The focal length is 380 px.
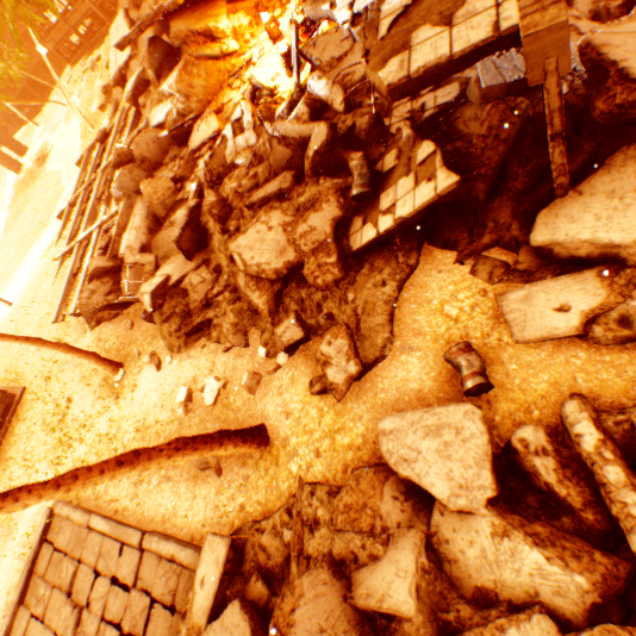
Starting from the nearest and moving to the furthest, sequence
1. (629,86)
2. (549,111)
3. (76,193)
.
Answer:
(549,111) < (629,86) < (76,193)

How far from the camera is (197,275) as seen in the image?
457 inches

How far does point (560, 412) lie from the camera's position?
6.27m

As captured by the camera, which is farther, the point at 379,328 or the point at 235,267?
the point at 235,267

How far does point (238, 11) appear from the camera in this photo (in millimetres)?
16979

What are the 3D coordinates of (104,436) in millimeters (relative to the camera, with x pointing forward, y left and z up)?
(12271, 7076, -3895)

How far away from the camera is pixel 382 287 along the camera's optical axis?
867 cm

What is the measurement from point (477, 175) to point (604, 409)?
178 inches

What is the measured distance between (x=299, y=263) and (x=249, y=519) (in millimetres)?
6026

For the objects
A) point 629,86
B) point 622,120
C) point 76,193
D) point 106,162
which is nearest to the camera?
point 629,86

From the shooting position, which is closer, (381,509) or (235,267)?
(381,509)

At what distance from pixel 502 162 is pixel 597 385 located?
434cm

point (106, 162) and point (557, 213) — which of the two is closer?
point (557, 213)

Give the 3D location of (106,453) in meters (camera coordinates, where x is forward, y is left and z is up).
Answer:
(12.25, 6.98, -4.43)

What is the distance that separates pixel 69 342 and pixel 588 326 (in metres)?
20.2

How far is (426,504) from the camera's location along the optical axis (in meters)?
6.62

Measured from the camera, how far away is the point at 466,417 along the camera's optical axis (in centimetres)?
642

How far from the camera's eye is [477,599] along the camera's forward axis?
558 centimetres

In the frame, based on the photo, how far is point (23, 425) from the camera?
16.5 meters

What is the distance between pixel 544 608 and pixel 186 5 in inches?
967

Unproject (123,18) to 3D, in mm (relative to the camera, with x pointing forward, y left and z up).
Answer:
(23420, 12620, 19368)

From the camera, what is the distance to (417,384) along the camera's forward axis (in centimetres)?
754

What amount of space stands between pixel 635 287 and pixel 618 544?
369 centimetres
